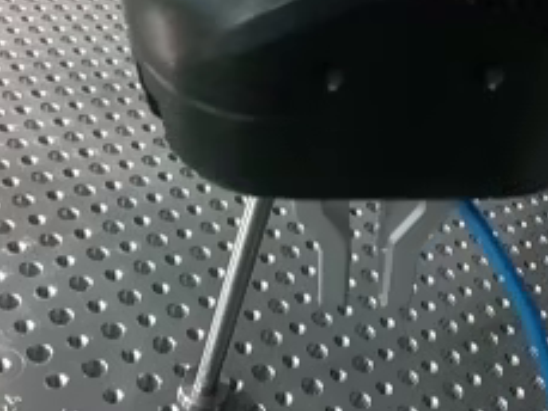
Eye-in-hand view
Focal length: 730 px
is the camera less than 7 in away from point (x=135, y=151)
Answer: no
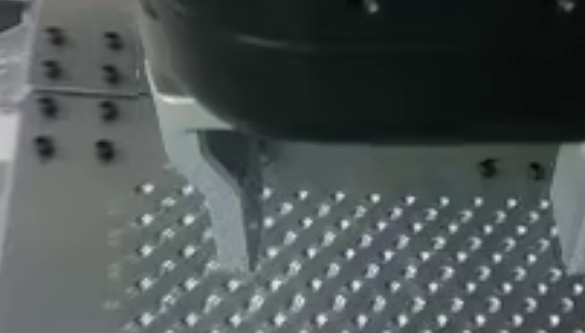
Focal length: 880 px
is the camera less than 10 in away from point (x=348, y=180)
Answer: no
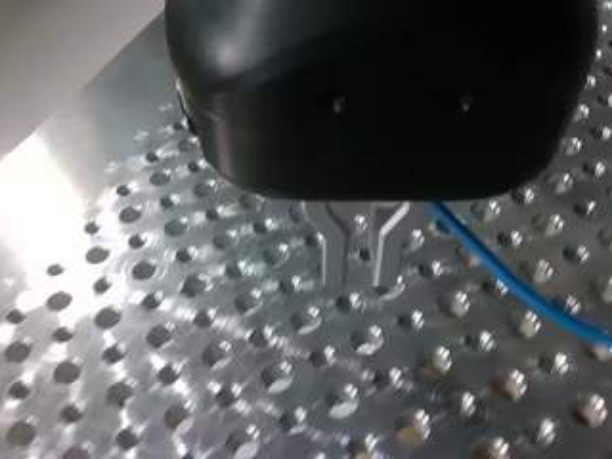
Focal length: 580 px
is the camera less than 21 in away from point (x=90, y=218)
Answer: yes
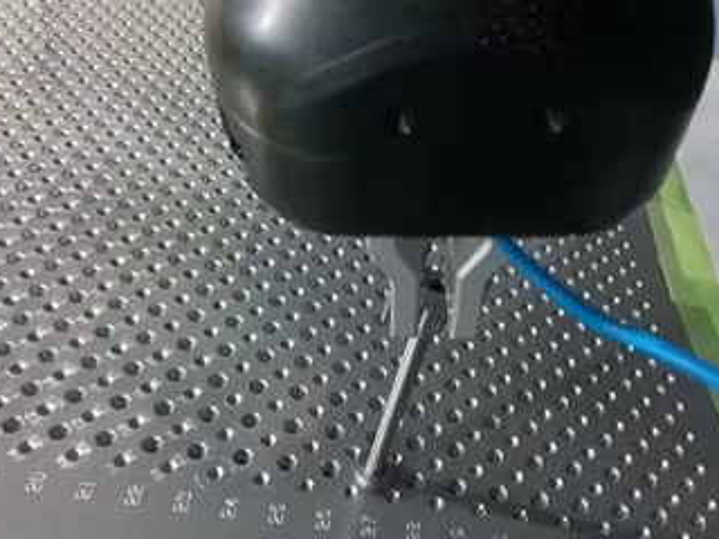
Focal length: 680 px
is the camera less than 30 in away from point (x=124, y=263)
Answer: yes
